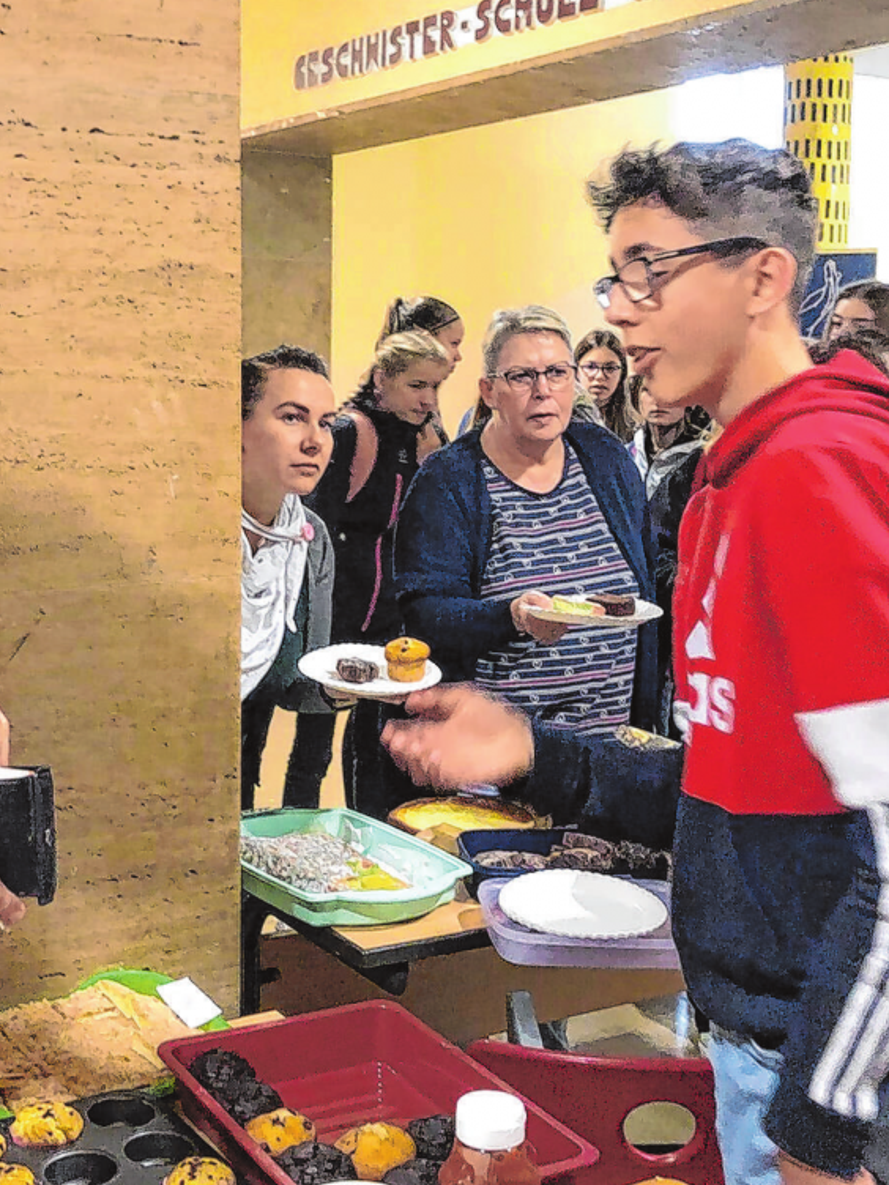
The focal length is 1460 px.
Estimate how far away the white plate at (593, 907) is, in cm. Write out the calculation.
Endpoints: (499, 895), (667, 912)
Actual size: about 26.7 cm
Apparent size = sqrt((667 - 499)^2 + (912 - 895)^2) = 169 px
Distance from the camera = focal length * actual size / apparent size = 1460 * 26.7 / 169 = 230.7 cm
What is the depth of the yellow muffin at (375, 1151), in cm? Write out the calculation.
Endpoints: (355, 1173), (411, 1138)
Actual size: about 8.0 cm
Apparent size = sqrt((411 - 355)^2 + (1173 - 1138)^2) = 66 px
Distance from the camera = focal length * actual size / apparent size = 1460 * 8.0 / 66 = 177.0 cm
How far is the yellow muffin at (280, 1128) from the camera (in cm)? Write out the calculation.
Endpoints: (253, 1141), (308, 1118)
Actual size: about 7.3 cm
Apparent size = sqrt((308 - 253)^2 + (1141 - 1118)^2) = 60 px
Distance from the camera = focal length * actual size / apparent size = 1460 * 7.3 / 60 = 177.6 cm
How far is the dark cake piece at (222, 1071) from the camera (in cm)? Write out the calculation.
Endpoints: (189, 1071), (255, 1071)
Actual size: about 8.7 cm
Apparent size = 255 - 189 = 66 px
Distance from the camera = focal length * actual size / apparent size = 1460 * 8.7 / 66 = 192.5 cm
